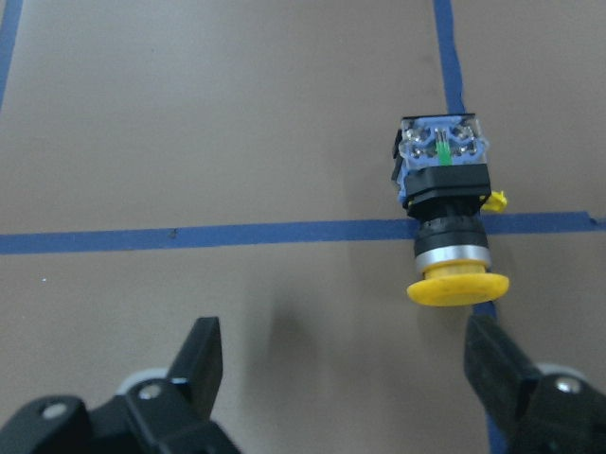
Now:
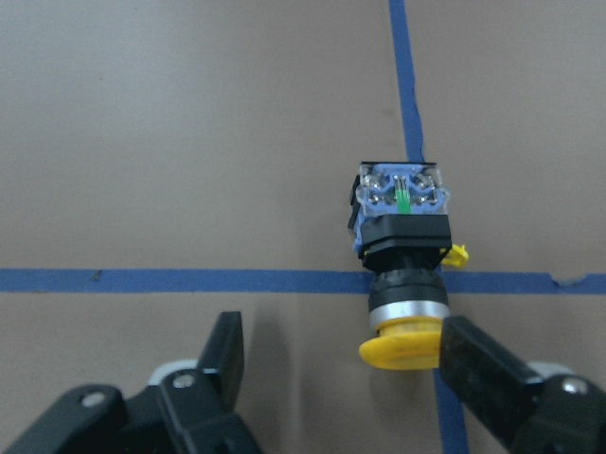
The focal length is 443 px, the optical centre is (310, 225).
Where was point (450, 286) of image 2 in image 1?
[489, 228]
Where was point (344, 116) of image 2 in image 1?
[384, 68]
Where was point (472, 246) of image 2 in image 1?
[511, 189]
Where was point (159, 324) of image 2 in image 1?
[230, 273]
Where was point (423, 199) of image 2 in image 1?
[463, 149]
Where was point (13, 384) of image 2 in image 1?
[118, 326]
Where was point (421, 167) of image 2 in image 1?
[461, 119]
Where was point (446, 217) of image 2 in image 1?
[485, 165]
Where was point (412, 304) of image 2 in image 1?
[454, 248]
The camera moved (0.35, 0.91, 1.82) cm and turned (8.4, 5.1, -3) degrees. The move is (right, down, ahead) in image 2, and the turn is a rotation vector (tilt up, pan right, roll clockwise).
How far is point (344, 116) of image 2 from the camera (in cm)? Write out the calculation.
Same point in image 1: (384, 68)
Lens distortion: small
Corrected for the turn = (384, 68) rotated by (-8.4, -5.1, 3) degrees = (348, 142)
Disparity in y = 142 - 116 = 26 px
Pixels from centre = 142 - 225 = -83 px
Depth = (focal length · move down - pixels from centre · move ahead) / disparity = (443 · 0.91 - (-83) · 1.82) / 26 = (403.13 - (-151.06)) / 26 = 554.19 / 26 = 21.3 cm
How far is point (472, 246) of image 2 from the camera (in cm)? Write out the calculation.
Same point in image 1: (511, 189)
Lens distortion: small
Corrected for the turn = (511, 189) rotated by (-8.4, -5.1, 3) degrees = (465, 263)
Disparity in y = 263 - 246 = 17 px
Pixels from centre = 263 - 225 = 38 px
Depth = (focal length · move down - pixels from centre · move ahead) / disparity = (443 · 0.91 - 38 · 1.82) / 17 = (403.13 - 69.16) / 17 = 333.97 / 17 = 19.6 cm
